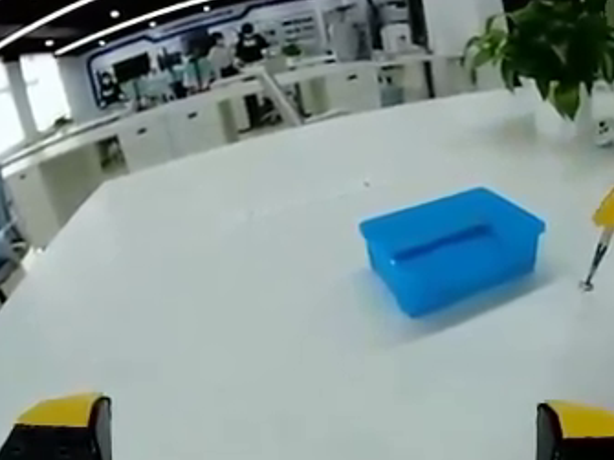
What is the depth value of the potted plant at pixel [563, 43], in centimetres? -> 50.8
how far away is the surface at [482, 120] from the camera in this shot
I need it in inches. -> 34.5
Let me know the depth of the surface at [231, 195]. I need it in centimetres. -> 73.7
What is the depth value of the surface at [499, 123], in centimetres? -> 82.5
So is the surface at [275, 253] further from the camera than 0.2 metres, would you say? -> Yes
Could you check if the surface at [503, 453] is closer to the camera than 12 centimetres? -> No
